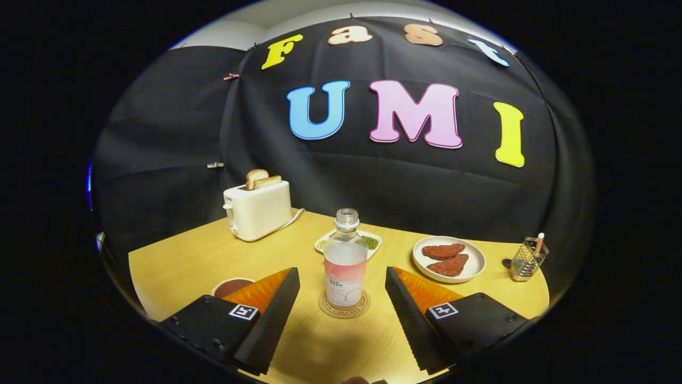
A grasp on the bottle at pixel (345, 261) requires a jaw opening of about 5 cm.
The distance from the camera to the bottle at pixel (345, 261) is 19 cm.
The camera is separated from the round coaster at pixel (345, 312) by 22 cm.
